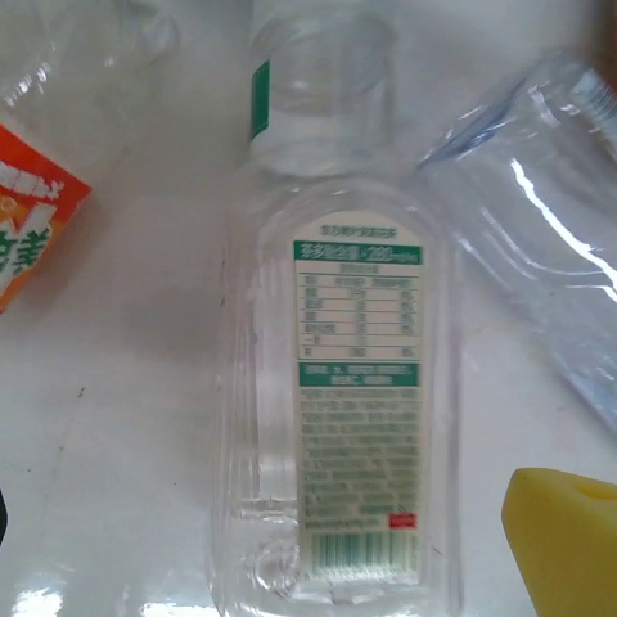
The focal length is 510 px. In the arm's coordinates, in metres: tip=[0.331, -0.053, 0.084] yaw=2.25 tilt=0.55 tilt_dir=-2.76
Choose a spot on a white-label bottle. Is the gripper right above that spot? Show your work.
White-label bottle: pixel (359, 426)
Going straight down, the gripper lands at: (242, 479)
Offset right in the picture ≈ 0.024 m
Offset up in the picture ≈ 0.011 m
Picture right, in the arm's axes = (cos(yaw), sin(yaw)) = (cos(2.25), sin(2.25)) = (-0.628, 0.778)
Picture up, in the arm's axes = (-sin(yaw), cos(yaw)) = (-0.778, -0.628)
Move = offset right × picture right + offset up × picture up = 0.024 × (-0.628, 0.778) + 0.011 × (-0.778, -0.628) = (-0.024, 0.012) m
New position = tip + move = (0.331, -0.053) + (-0.024, 0.012) = (0.307, -0.041) m
Length of the move = √((-0.024)² + 0.012²) = 0.027 m
Lined up (within 0.02 m)? 0.027 ≥ 0.02, so no
